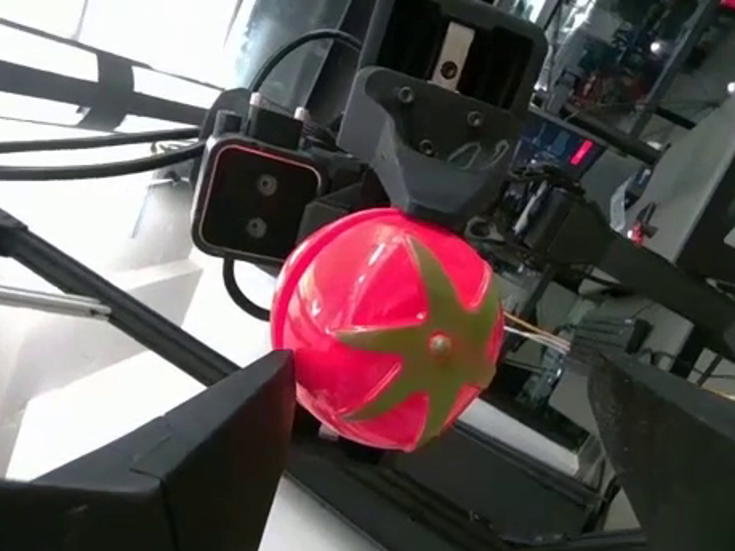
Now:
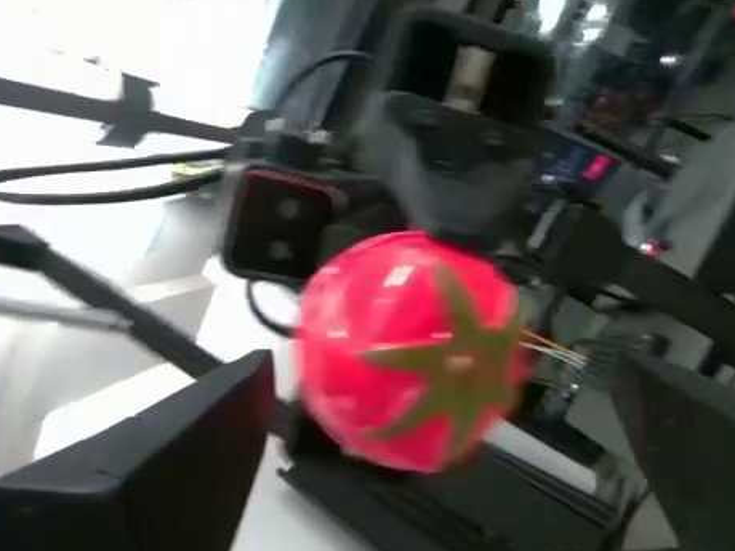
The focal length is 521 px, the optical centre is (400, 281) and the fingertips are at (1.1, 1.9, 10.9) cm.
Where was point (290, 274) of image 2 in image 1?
[267, 253]
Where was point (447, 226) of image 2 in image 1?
[424, 204]
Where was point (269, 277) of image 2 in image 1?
[245, 256]
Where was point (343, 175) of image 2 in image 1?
[323, 153]
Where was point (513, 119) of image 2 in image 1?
[495, 100]
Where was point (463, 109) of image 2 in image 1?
[444, 88]
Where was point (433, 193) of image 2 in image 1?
[411, 170]
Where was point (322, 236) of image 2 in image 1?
[303, 214]
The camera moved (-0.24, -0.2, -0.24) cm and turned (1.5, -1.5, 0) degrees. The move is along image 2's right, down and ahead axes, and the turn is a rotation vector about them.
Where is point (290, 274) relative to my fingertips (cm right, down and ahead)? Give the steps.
In image 1: (267, 253)
Lens distortion: small
Corrected for the turn = (267, 253) rotated by (-1.5, 1.5, 0) degrees = (282, 267)
Shift in x = 282 − 290 = -8 px, too small to triangulate
Depth by eye ≈ 20.9 cm
Right of the camera = (x − centre x) × depth ÷ focal length = (290 − 400) × 20.9 ÷ 521 = -4.4 cm
Down from the camera = (y − centre y) × depth ÷ focal length = (274 − 281) × 20.9 ÷ 521 = -0.3 cm
Offset = (right, down, depth) − fingertips = (-4.4, -0.3, 20.9) − (1.1, 1.9, 10.9) = (-5.5, -2.2, 10.0) cm
If I closed now, would that point be between the fingertips? no
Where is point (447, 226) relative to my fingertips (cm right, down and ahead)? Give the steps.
In image 1: (424, 204)
Lens distortion: small
Corrected for the turn = (424, 204) rotated by (-1.5, 1.5, 0) degrees = (438, 218)
Shift in x = 438 − 447 = -9 px, too small to triangulate
Depth by eye ≈ 12.4 cm
Right of the camera = (x − centre x) × depth ÷ focal length = (447 − 400) × 12.4 ÷ 521 = 1.1 cm
Down from the camera = (y − centre y) × depth ÷ focal length = (226 − 281) × 12.4 ÷ 521 = -1.3 cm
Offset = (right, down, depth) − fingertips = (1.1, -1.3, 12.4) − (1.1, 1.9, 10.9) = (0.0, -3.2, 1.5) cm
If I closed now, would that point be between the fingertips? no
